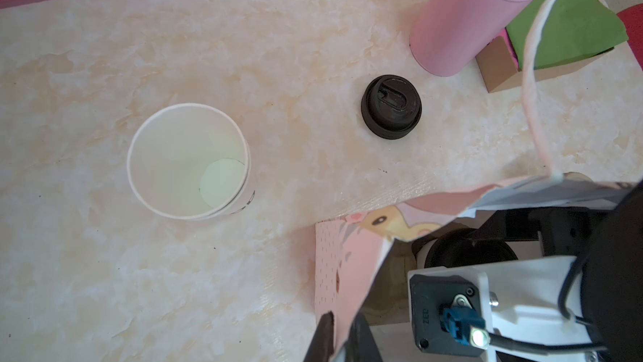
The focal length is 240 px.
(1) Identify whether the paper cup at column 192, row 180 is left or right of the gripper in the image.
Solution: left
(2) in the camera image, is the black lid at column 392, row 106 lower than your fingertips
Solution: nope
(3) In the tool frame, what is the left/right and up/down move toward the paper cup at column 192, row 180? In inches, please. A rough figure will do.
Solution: left by 7 in, down by 1 in
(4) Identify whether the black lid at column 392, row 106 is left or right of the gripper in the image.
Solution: right
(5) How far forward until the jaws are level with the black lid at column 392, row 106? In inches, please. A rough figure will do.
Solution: 11 in
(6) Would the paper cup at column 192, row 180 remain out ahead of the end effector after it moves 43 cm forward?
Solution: nope
